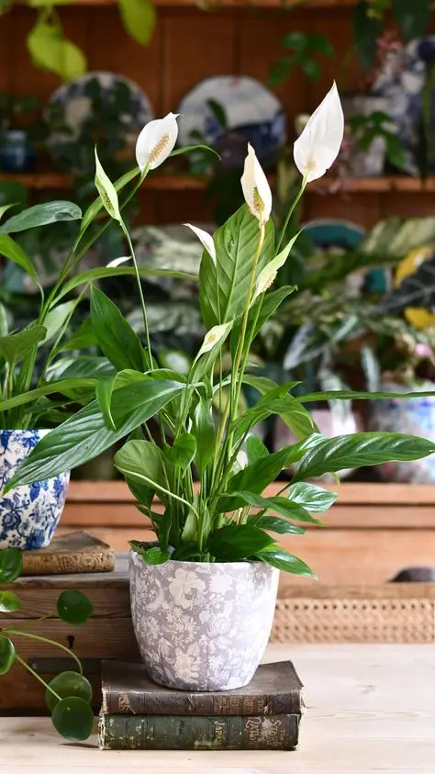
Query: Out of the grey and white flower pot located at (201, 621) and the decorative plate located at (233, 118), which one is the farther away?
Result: decorative plate
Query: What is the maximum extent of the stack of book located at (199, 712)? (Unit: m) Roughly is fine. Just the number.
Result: 0.2
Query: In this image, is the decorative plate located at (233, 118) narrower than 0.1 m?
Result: No.
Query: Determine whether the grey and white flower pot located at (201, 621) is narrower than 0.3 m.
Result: Yes.
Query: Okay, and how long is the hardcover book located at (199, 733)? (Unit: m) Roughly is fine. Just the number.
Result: 0.2
